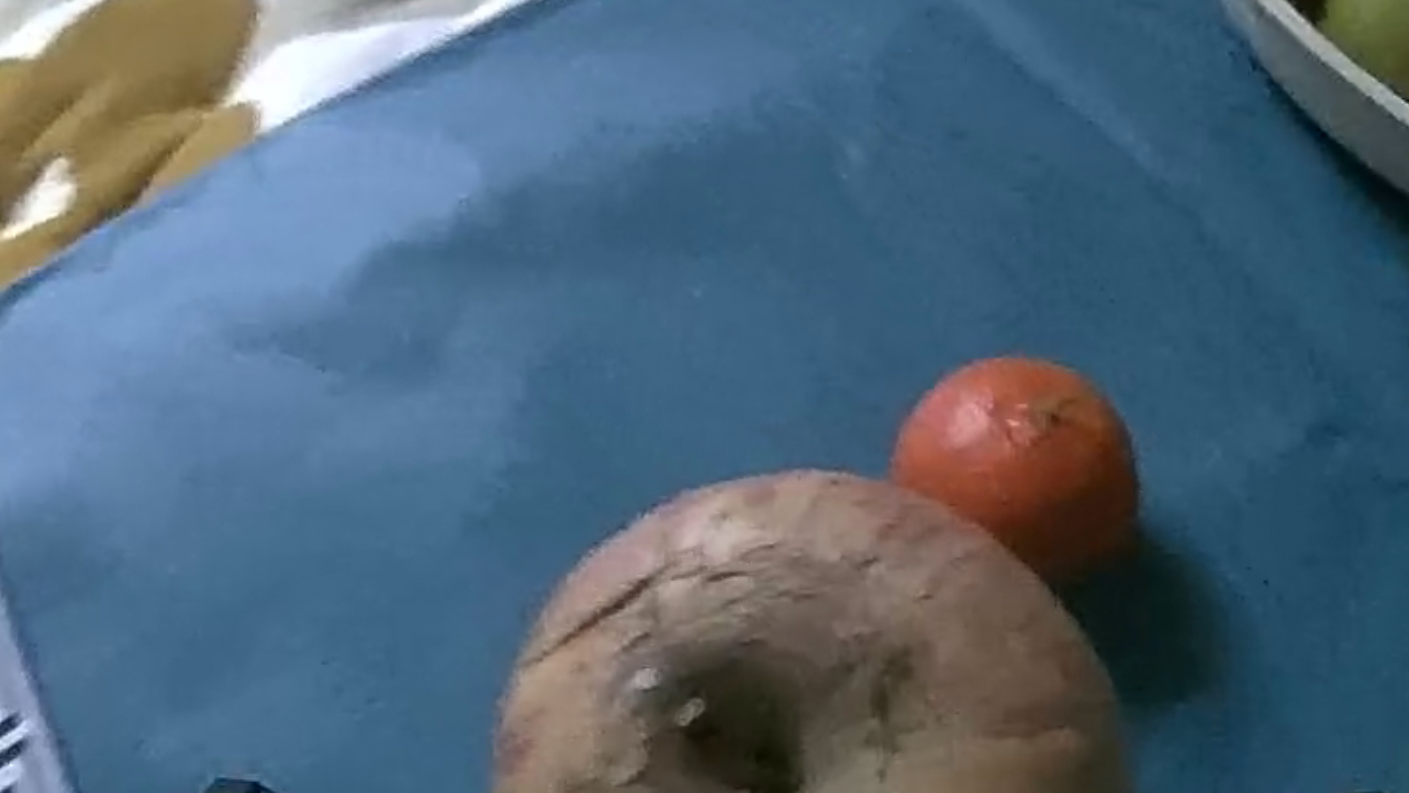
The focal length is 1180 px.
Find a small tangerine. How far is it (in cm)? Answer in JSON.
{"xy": [1019, 460], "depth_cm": 16.3}
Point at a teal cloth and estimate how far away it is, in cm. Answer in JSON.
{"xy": [469, 361], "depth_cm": 20.2}
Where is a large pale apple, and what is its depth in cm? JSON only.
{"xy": [808, 792], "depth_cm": 11.0}
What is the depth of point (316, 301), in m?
0.21
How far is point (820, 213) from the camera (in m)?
0.22
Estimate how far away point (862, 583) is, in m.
0.12
